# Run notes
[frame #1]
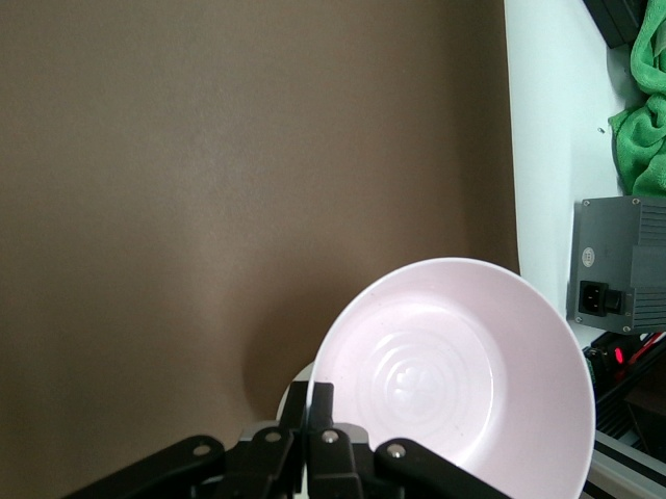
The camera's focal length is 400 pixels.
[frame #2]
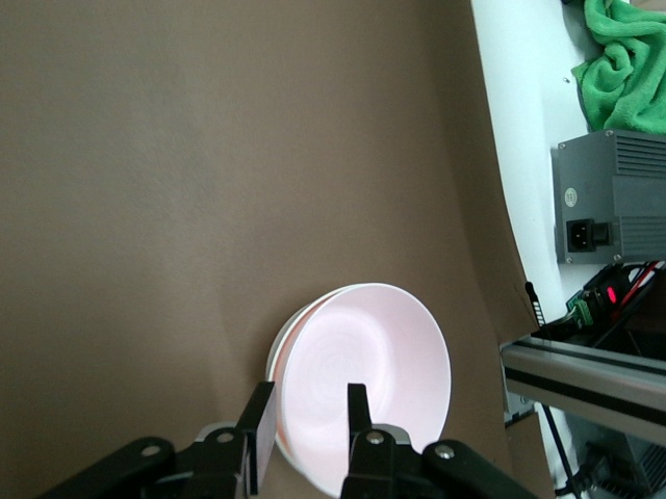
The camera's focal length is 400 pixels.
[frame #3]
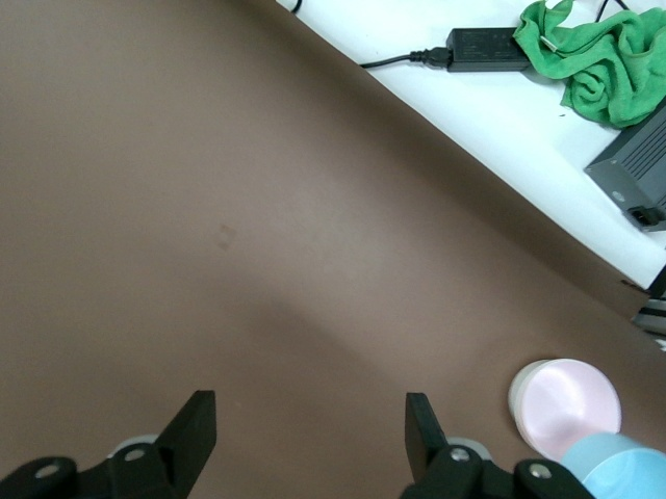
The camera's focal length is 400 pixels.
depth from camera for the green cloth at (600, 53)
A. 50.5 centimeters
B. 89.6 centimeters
A.
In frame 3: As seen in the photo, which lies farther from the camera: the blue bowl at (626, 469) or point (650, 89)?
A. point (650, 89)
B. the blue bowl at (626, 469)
A.
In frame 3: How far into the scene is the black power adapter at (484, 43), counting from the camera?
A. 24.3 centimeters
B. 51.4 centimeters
B.
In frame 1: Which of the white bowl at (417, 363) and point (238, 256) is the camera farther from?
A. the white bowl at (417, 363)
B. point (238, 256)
B.
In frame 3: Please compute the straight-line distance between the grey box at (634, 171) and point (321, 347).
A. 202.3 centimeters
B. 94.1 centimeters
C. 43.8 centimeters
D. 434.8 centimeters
C.
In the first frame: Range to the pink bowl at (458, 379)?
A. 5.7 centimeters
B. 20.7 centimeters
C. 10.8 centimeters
B.
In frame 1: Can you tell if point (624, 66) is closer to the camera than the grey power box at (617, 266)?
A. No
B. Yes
A.
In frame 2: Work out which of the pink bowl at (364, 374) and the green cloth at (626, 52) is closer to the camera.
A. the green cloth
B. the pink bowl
B.
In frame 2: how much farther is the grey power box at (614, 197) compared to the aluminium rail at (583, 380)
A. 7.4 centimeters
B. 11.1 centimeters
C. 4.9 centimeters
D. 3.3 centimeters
A.
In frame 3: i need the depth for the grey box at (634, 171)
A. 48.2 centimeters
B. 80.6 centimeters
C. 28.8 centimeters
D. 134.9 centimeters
A.
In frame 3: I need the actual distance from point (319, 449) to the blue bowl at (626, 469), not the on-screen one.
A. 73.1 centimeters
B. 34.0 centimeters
B.
